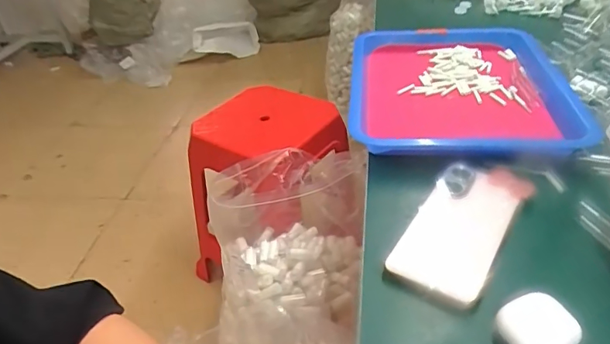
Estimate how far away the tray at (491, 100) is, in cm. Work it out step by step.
Edges: (348, 123), (600, 128)
True size across the view ≈ 35.1 cm
Apparent size = sqrt((600 - 348)^2 + (128 - 123)^2) = 252 px
Focal length ≈ 460 px
Distance = focal length * true size / apparent size = 460 * 35.1 / 252 = 64.1 cm
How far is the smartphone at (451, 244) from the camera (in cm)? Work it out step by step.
Edges: (502, 167), (434, 297)
True size across the view ≈ 13.6 cm
Apparent size = sqrt((502 - 434)^2 + (297 - 167)^2) = 147 px
Distance = focal length * true size / apparent size = 460 * 13.6 / 147 = 42.6 cm
